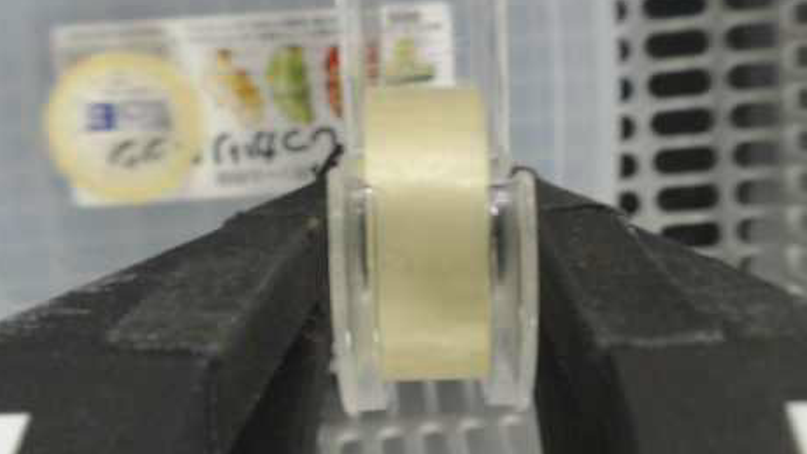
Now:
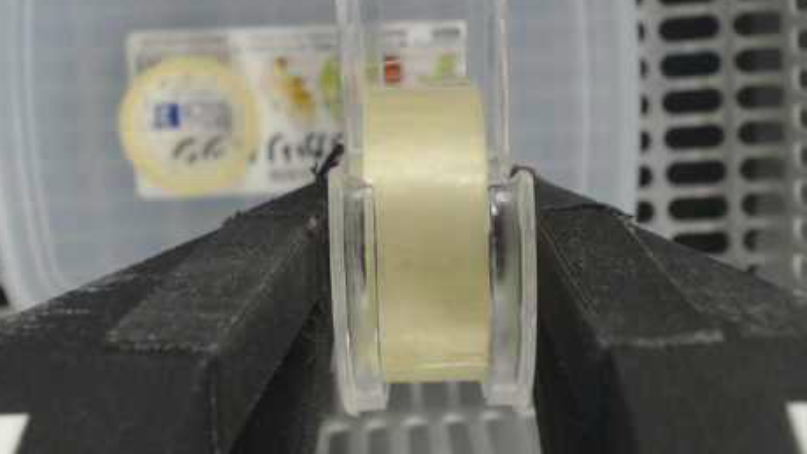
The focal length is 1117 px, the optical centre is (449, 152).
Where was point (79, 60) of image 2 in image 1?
[3, 57]
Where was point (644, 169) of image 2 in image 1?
[627, 157]
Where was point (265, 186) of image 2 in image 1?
[214, 190]
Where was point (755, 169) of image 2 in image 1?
[748, 154]
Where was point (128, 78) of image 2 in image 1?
[56, 76]
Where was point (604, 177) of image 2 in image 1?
[582, 168]
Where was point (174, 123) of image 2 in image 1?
[109, 124]
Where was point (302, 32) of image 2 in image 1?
[246, 21]
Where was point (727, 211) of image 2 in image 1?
[718, 200]
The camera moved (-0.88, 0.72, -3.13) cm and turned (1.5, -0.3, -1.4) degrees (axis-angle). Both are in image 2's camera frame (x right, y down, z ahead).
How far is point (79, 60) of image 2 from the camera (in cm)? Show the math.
Match in image 1: (3, 57)
Lens distortion: small
Without the rotation = (3, 57) rotated by (-1.5, 0.3, 1.4) degrees = (13, 76)
Shift in x = 13 - 79 = -66 px
Pixels from centre = 13 - 449 = -436 px
Depth = (focal length * move right - pixels from centre * move ahead) / shift = (1117 * (-0.88) - (-436) * (-3.13)) / (-66) = (-982.96 - 1364.68) / (-66) = -2347.64 / (-66) = 35.6 cm
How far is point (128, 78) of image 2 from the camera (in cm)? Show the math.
Match in image 1: (56, 76)
Lens distortion: small
Without the rotation = (56, 76) rotated by (-1.5, 0.3, 1.4) degrees = (65, 96)
Shift in x = 65 - 128 = -63 px
Pixels from centre = 65 - 449 = -384 px
Depth = (focal length * move right - pixels from centre * move ahead) / shift = (1117 * (-0.88) - (-384) * (-3.13)) / (-63) = (-982.96 - 1201.92) / (-63) = -2184.88 / (-63) = 34.7 cm
